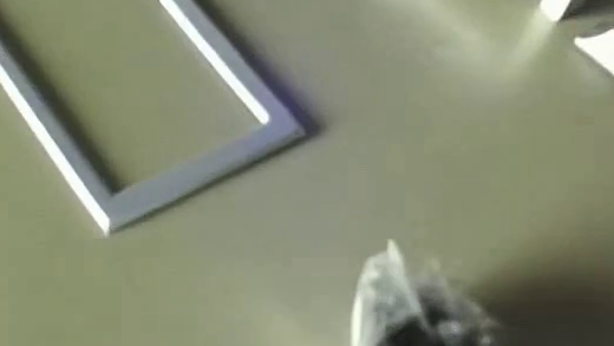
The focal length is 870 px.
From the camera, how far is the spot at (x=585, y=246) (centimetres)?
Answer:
21.2
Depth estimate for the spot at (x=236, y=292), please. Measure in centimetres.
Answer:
19.0
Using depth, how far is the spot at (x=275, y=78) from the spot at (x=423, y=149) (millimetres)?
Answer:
42
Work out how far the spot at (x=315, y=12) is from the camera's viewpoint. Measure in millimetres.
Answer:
248
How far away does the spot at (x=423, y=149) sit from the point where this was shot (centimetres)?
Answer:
22.3
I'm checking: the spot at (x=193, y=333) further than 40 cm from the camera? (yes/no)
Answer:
No.
